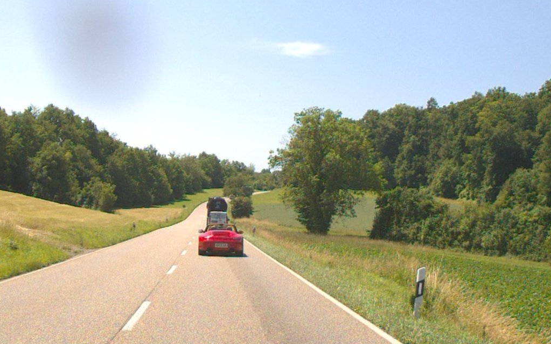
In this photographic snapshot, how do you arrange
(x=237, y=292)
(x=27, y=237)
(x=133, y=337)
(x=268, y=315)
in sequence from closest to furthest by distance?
(x=133, y=337), (x=268, y=315), (x=237, y=292), (x=27, y=237)

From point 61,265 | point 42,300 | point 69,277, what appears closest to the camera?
point 42,300

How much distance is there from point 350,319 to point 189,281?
817 cm

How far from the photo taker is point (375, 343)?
10.9 m

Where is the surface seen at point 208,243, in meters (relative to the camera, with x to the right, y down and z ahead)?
(-2.66, 2.66, 34.01)

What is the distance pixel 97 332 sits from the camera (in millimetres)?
11571

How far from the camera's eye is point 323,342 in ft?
35.9

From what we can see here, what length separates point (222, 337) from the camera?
11342 millimetres

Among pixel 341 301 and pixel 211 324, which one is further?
pixel 341 301

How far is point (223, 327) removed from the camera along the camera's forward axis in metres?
12.2

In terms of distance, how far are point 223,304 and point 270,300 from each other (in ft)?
3.58

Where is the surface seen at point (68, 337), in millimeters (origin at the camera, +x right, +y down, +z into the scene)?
(-2659, 2025, 11002)

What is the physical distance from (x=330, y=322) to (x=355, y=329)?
30.7 inches

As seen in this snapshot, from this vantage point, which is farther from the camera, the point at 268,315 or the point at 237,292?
the point at 237,292

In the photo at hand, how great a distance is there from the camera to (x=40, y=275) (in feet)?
71.9

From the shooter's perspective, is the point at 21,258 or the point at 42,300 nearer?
the point at 42,300

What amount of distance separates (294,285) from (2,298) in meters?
7.00

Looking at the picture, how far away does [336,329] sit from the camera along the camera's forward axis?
1225cm

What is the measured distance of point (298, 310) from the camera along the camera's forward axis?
1474 cm

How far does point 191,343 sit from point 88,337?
1501 mm

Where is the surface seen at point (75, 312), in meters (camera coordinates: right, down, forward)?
(-3.22, 2.16, 13.85)

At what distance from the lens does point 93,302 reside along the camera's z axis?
50.7 ft

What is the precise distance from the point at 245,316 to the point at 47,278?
29.7 ft
